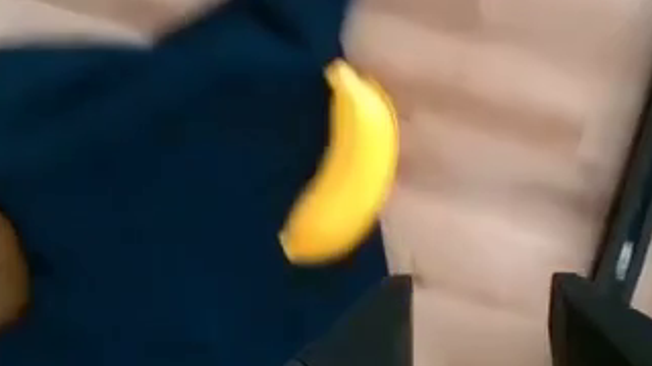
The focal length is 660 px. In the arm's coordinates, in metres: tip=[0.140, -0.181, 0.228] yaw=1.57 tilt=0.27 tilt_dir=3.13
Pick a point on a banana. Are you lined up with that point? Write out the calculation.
Banana: pixel (339, 161)
Spot straight below the gripper: (445, 184)
Error right in the image ≈ -0.052 m
Error up in the image ≈ 0.013 m
Image right, in the arm's axes = (cos(yaw), sin(yaw)) = (cos(1.57), sin(1.57)) = (0.001, 1.000)
Image up, in the arm's axes = (-sin(yaw), cos(yaw)) = (-1.000, 0.001)
Move = error right · image right + error up · image up = -0.052 · (0.001, 1.000) + 0.013 · (-1.000, 0.001) = (-0.013, -0.052) m
New position = tip + move = (0.140, -0.181) + (-0.013, -0.052) = (0.127, -0.233) m
Length of the move = √((-0.013)² + (-0.052)²) = 0.054 m
Lined up (within 0.02 m)? 0.054 ≥ 0.02, so no
